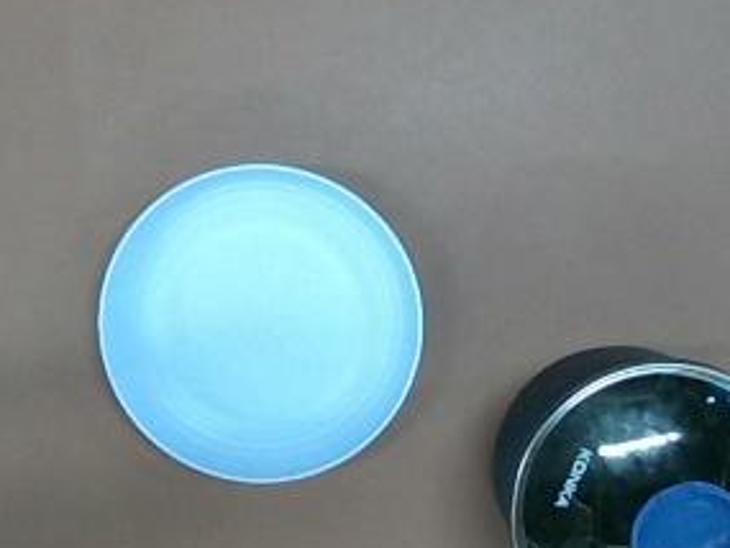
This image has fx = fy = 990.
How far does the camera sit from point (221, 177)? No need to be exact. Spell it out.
Six hundred four millimetres.

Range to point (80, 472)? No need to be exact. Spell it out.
Six hundred twenty-eight millimetres.

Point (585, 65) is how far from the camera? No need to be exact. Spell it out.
Six hundred twenty-four millimetres.

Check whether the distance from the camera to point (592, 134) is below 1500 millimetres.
Yep.

